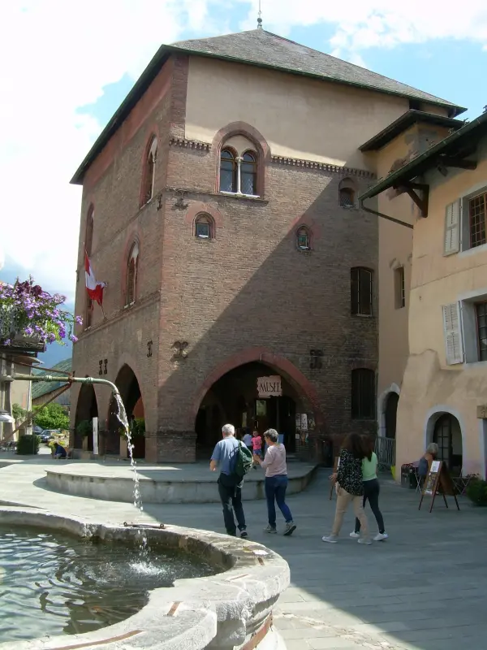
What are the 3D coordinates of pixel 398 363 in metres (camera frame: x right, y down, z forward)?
(5.27, 1.31, 22.55)

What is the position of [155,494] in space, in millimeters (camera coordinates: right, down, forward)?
(-1763, 3387, 13305)

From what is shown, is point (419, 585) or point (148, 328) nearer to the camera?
point (419, 585)

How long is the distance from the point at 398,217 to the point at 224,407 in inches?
437

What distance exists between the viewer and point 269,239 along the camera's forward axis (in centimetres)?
2302

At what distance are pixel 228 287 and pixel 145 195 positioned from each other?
524cm

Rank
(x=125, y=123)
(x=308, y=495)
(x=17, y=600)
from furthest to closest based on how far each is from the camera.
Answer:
(x=125, y=123)
(x=308, y=495)
(x=17, y=600)

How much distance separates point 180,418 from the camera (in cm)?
2112

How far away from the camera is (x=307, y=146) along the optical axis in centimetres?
2397

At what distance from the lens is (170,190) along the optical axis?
22.0 meters

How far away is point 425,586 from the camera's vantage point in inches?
264

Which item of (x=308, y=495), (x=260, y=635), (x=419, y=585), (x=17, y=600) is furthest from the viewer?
(x=308, y=495)

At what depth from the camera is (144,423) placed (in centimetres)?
2217

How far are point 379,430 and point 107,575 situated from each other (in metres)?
18.1

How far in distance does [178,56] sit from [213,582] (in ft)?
69.8

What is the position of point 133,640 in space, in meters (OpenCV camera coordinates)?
(-0.50, 1.44, 3.04)

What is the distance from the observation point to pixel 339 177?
958 inches

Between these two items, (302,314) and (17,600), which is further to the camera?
(302,314)

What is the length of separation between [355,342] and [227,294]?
5073mm

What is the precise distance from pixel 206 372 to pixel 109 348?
6.60 m

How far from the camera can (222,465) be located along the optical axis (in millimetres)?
9352

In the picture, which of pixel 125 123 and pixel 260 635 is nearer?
pixel 260 635

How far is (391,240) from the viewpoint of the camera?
938 inches
